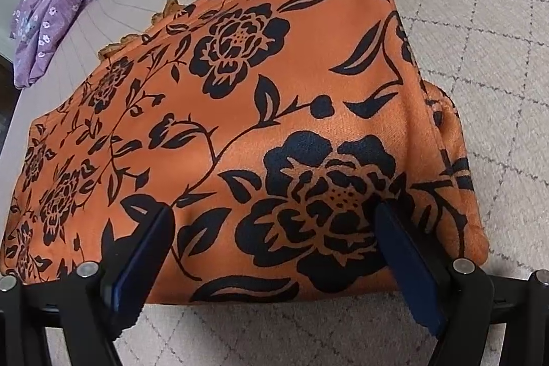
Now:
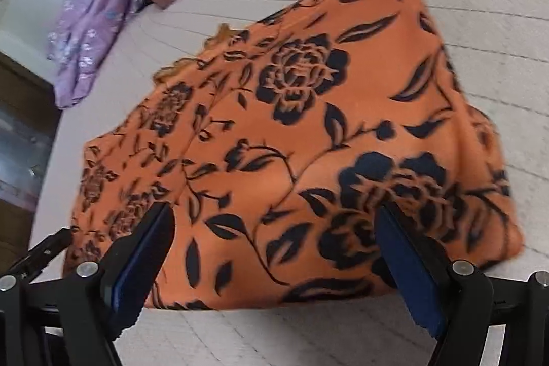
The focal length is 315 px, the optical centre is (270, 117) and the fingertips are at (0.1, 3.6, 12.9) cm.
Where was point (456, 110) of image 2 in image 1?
[406, 84]
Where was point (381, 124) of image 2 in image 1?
[318, 99]
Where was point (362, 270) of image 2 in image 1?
[286, 269]
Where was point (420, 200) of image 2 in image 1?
[363, 193]
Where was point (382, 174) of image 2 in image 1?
[317, 158]
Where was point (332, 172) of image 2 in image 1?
[258, 152]
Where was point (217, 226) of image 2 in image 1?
[131, 207]
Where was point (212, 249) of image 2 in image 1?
[125, 232]
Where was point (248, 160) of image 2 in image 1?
[170, 136]
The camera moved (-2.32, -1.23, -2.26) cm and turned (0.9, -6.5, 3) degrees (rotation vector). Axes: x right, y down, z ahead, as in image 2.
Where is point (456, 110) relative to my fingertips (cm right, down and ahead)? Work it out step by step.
Same point in image 1: (406, 84)
Lens distortion: too large to triangulate
Depth by eye ≈ 13.4 cm
Right of the camera ≈ 9.1 cm
Down from the camera ≈ -0.3 cm
From the fingertips = (right, down, depth) − fingertips = (9.1, -0.3, 13.4) − (0.1, 3.6, 12.9) = (9.0, -3.9, 0.5) cm
Is that point where the fingertips would close? no
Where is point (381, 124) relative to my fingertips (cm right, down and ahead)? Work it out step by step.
Same point in image 1: (318, 99)
Lens distortion: too large to triangulate
Depth by eye ≈ 16.2 cm
Right of the camera ≈ 6.0 cm
Down from the camera ≈ 0.4 cm
From the fingertips = (right, down, depth) − fingertips = (6.0, 0.4, 16.2) − (0.1, 3.6, 12.9) = (5.9, -3.2, 3.3) cm
Is that point where the fingertips would close? no
